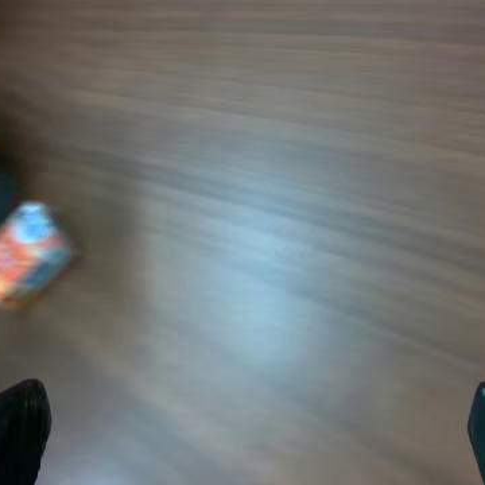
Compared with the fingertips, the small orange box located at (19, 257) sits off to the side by 180 mm to the left.
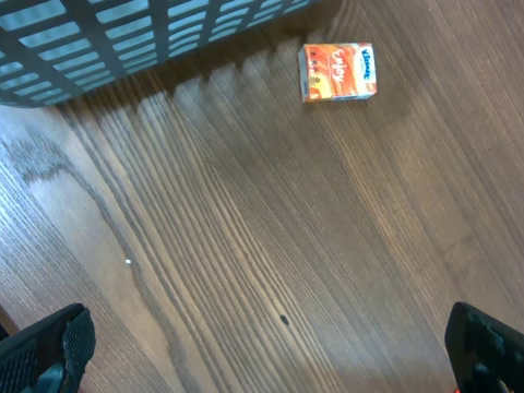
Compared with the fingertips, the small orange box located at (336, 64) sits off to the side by 65 mm to the right.
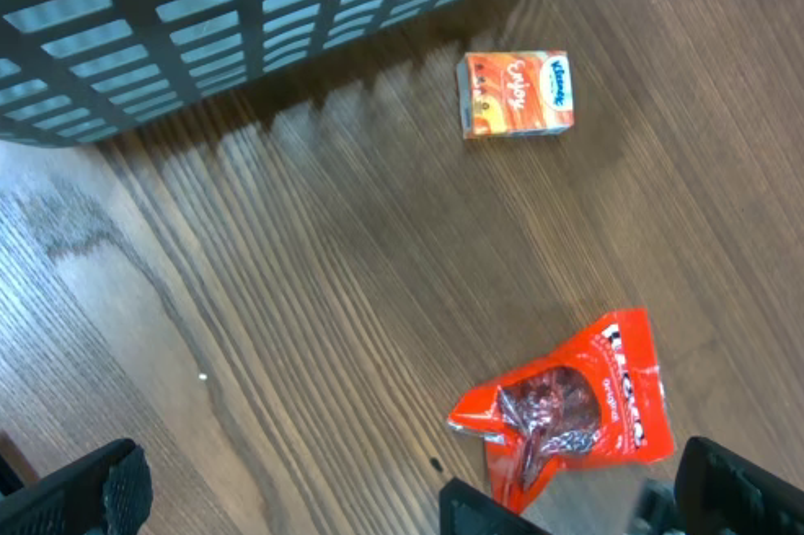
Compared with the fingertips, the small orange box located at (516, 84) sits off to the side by 67 mm to the right.
